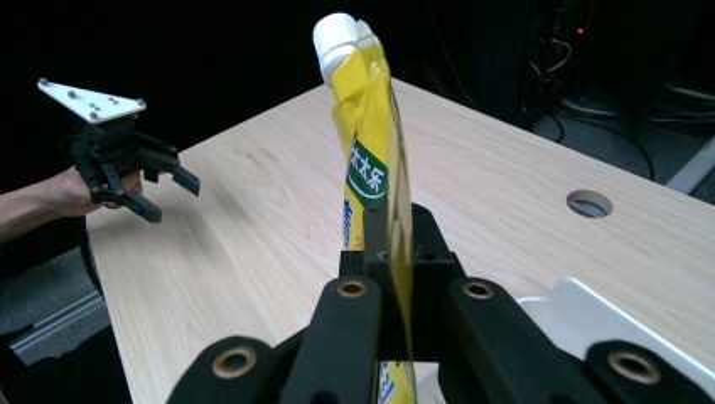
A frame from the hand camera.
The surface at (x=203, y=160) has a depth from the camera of 63.5 centimeters.
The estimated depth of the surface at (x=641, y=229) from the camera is 40.1 centimeters.
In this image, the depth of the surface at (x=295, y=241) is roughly 46.6 centimeters.
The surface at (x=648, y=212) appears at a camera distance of 41.6 centimeters.
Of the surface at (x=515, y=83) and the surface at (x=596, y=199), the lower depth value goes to the surface at (x=596, y=199).
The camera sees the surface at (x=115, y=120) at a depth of 40.2 centimeters.
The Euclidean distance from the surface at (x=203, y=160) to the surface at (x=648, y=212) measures 64.5 centimeters.
